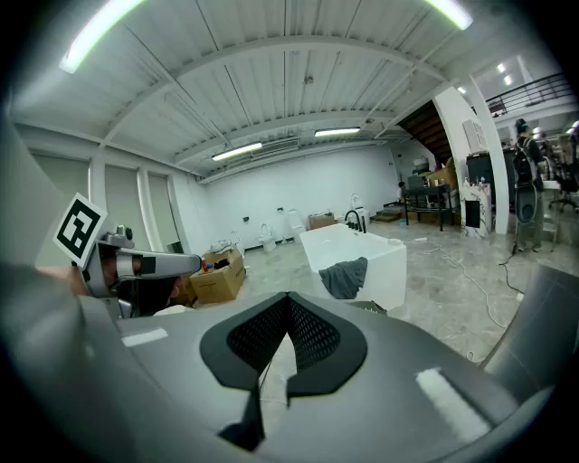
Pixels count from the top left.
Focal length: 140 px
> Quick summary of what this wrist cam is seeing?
A fisheye view past a black gripper into a large white-walled workshop, with a tub, cardboard boxes and other equipment around the room.
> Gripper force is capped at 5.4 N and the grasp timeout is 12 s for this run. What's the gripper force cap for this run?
5.4 N
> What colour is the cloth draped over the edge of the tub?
The cloth is dark grey.
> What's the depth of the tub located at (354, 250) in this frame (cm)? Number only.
157
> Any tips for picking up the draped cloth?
Pinch a loose fold and lift it slowly clear of the rim so it doesn't snag.
